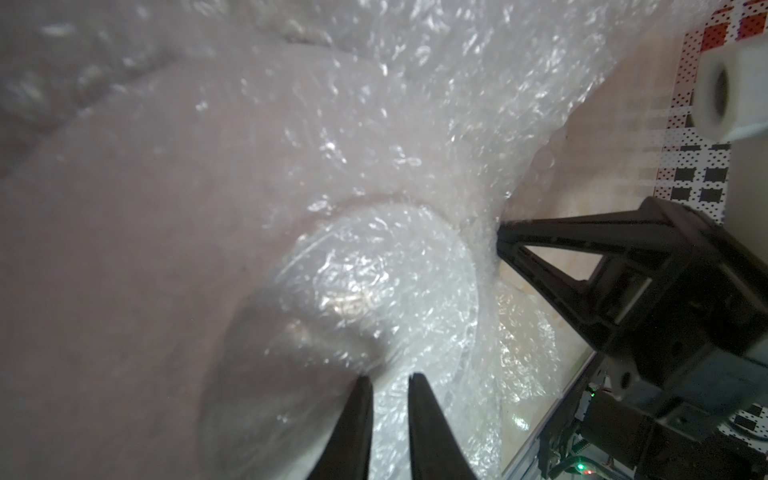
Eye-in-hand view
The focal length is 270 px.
end effector to the bubble wrap at (373,125) axial - 28 millimeters
lateral move to align with the bubble wrap at (373,125) - left: 4 millimeters
Vertical direction from the tool axis to the bubble wrap at (373,125) in wrist view - up
